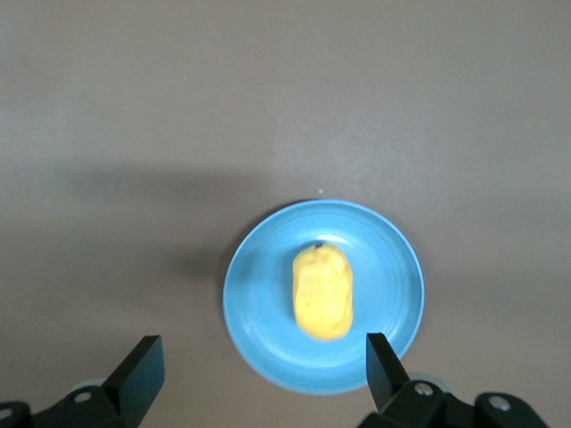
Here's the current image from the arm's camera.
plate position in the image:
x=260, y=308
pixel of the potato:
x=323, y=292
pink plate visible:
no
